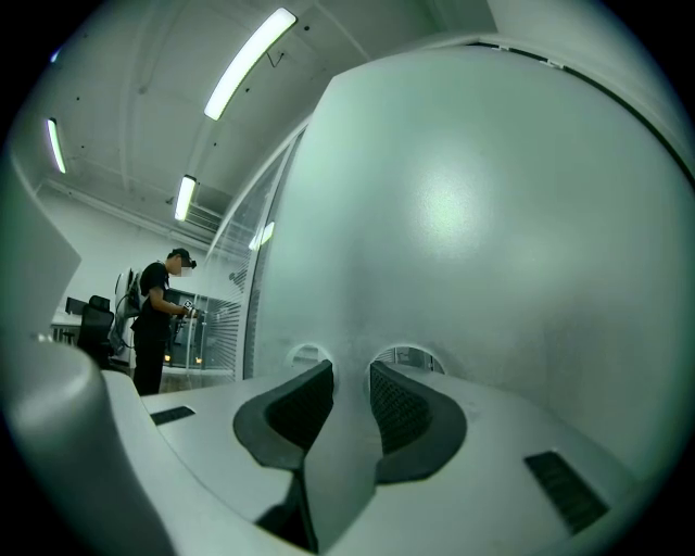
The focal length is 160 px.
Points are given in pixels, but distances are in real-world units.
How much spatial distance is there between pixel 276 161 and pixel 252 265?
0.910 meters

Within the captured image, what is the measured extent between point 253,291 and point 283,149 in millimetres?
1105

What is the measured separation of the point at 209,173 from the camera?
7.023 ft

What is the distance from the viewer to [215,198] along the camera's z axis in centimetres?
268.1

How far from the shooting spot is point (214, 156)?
189.3 centimetres

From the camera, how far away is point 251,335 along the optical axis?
0.485 m

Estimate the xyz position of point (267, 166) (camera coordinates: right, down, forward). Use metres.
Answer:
(-0.662, -0.919, 1.120)

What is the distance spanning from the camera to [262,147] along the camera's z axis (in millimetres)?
1940

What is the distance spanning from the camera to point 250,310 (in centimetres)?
52.9

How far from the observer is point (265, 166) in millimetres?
1191

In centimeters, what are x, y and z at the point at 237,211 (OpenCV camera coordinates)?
(-112.0, -67.8, 140.8)

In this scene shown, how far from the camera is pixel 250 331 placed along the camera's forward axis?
0.494m

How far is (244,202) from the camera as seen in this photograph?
1.265 m

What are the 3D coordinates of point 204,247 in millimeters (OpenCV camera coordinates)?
(-3274, -714, 3015)
